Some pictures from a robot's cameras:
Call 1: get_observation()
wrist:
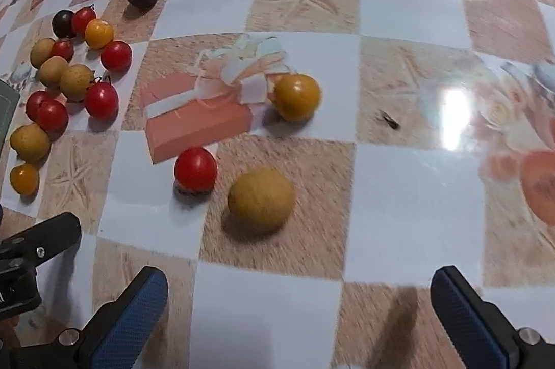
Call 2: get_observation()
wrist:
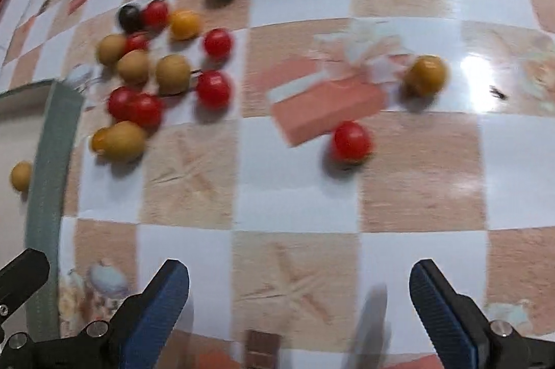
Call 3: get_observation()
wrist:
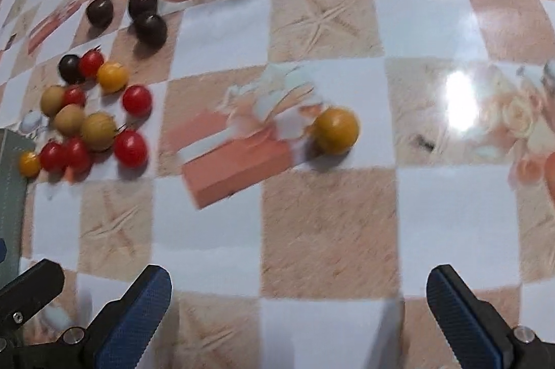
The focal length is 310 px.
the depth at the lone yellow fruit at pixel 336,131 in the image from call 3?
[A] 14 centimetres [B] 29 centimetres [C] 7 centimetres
[A]
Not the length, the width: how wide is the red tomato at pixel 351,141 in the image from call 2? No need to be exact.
2 centimetres
